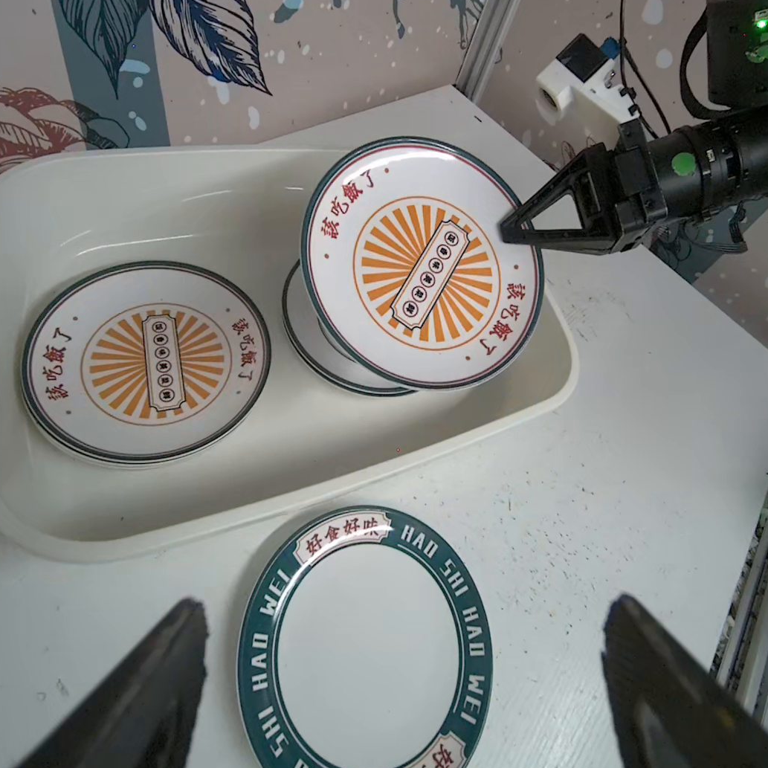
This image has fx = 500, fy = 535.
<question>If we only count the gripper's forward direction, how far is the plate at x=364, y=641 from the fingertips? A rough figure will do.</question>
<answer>7 inches</answer>
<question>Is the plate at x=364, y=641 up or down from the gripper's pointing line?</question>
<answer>down</answer>
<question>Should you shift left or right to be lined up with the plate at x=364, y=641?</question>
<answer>left</answer>
